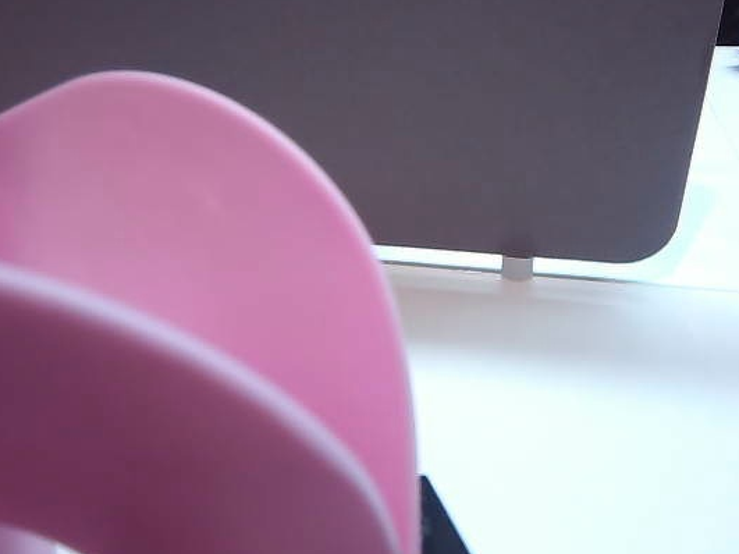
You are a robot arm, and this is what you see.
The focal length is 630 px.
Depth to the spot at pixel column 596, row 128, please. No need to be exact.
40 cm
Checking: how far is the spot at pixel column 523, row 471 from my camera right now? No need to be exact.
33 cm
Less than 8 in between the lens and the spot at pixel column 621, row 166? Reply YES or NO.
NO
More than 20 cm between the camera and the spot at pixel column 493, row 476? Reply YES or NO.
YES
